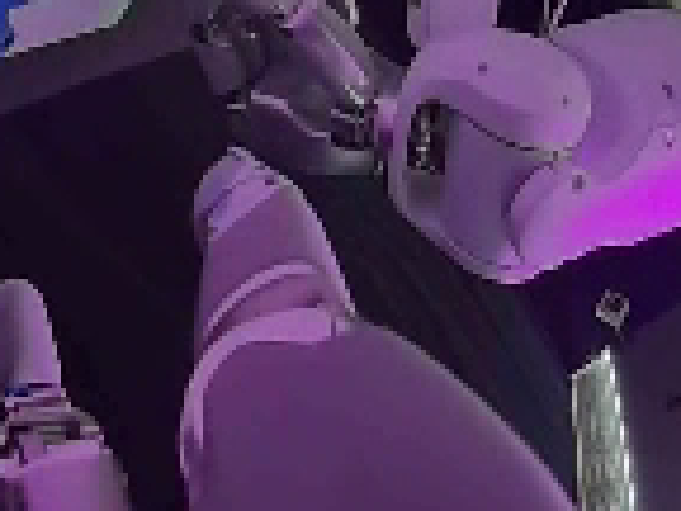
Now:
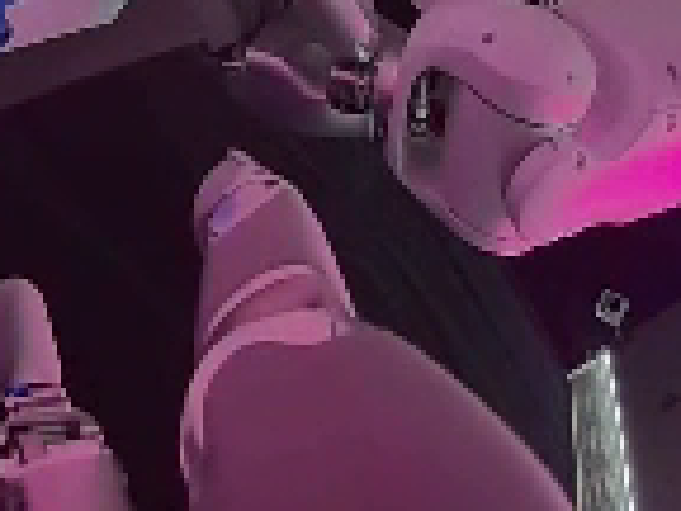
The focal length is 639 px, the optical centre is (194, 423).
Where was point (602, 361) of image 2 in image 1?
[604, 361]
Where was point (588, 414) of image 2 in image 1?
[589, 409]
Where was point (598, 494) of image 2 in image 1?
[602, 495]
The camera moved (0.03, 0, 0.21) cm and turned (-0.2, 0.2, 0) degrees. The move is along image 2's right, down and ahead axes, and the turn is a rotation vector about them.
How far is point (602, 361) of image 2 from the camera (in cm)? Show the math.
Same point in image 1: (604, 361)
Lens distortion: too large to triangulate
Depth by eye ≈ 244.3 cm
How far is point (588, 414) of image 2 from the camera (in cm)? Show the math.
Same point in image 1: (589, 409)
Lens distortion: too large to triangulate
Depth by eye ≈ 234.4 cm
